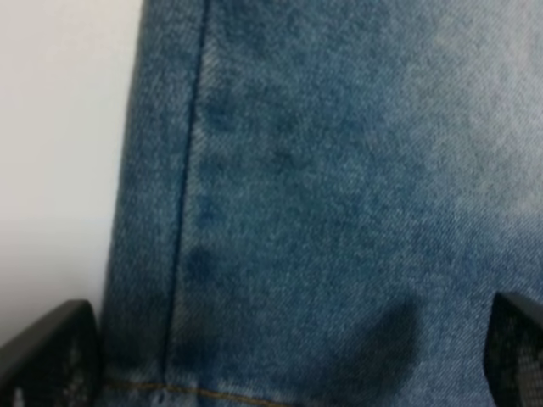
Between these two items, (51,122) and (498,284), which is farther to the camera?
(498,284)

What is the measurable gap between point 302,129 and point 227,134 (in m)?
0.016

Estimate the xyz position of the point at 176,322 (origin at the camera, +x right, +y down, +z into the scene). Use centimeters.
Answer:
(-2.1, 2.6, 11.4)

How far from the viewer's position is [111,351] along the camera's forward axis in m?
0.113

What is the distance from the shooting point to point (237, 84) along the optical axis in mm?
101

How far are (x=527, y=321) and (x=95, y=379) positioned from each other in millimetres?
85

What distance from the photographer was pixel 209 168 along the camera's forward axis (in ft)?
0.342

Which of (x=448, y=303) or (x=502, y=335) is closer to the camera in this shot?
(x=502, y=335)

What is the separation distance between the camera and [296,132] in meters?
0.108

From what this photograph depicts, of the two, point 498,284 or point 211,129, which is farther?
point 498,284

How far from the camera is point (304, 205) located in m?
0.113

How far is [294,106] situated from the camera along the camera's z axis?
106mm

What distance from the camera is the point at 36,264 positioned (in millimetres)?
109

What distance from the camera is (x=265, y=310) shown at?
11.9 cm

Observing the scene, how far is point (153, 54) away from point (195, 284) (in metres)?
0.048

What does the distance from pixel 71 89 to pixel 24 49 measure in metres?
0.010

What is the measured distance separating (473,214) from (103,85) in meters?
0.086

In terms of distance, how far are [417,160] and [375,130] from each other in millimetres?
12

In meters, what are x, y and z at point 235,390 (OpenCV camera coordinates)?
(-0.009, 0.044, 0.123)

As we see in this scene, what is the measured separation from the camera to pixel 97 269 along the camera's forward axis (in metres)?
0.111

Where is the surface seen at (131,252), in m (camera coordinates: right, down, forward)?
(-0.030, 0.010, 0.107)
